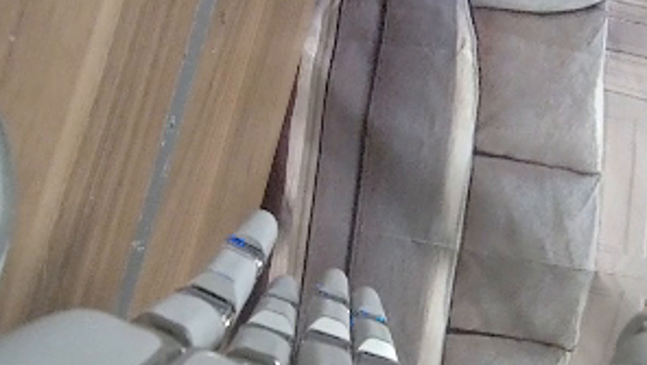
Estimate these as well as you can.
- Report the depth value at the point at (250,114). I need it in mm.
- about 440 millimetres
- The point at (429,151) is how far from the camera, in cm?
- about 54.3 centimetres
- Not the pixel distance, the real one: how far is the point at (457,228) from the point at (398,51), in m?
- about 0.198 metres
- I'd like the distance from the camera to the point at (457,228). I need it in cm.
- about 53.5 centimetres
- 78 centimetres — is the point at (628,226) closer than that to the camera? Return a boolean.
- true
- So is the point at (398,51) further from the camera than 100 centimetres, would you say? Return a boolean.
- false
